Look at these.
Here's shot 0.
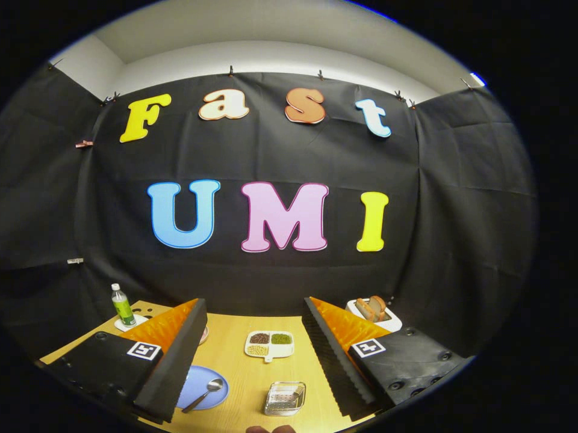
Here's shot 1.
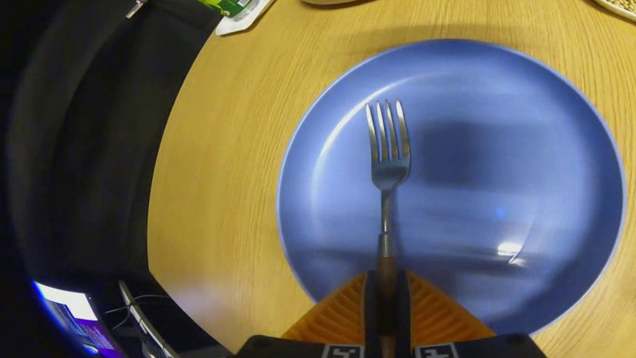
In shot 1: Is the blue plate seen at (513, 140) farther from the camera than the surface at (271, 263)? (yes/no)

no

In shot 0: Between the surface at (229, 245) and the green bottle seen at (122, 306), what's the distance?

50.1 cm

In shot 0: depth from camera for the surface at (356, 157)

79.4 cm

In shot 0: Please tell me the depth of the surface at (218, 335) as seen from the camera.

53.1 cm

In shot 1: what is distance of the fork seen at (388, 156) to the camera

15.2 cm

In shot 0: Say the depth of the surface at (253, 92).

70.5 cm

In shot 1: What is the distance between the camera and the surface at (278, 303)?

21.0 cm

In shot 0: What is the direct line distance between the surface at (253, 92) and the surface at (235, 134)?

26.4 cm

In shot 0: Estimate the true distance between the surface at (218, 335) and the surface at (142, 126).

107.8 cm

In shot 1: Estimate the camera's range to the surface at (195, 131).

33.5 cm

